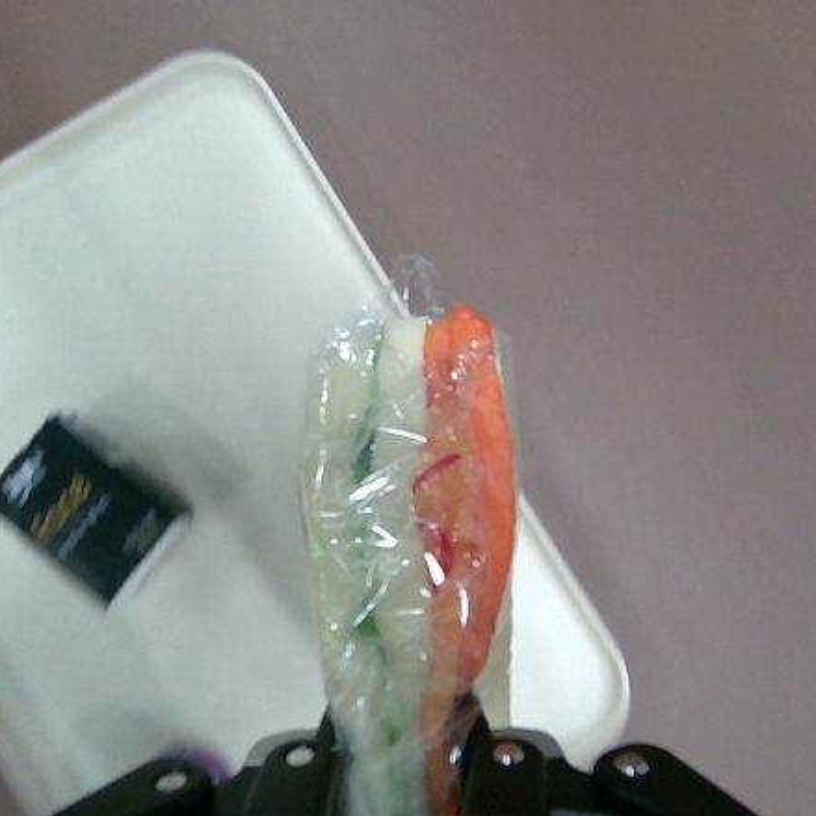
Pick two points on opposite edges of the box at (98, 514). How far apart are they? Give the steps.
Actual size ≈ 7.3 cm
Edges: (20, 452), (155, 560)
Size in pixels = √((155 − 20)² + (560 − 452)²) = 173 px
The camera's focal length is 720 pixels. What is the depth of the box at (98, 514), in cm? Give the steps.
Depth = focal length × actual size / size in pixels = 720 × 7.3 / 173 = 30.4 cm
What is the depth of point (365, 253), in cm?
34.0
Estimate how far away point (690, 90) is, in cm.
35.3
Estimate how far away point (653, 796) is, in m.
0.097
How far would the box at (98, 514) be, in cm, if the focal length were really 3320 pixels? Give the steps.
Depth = focal length × actual size / size in pixels = 3320 × 7.3 / 173 = 140.1 cm
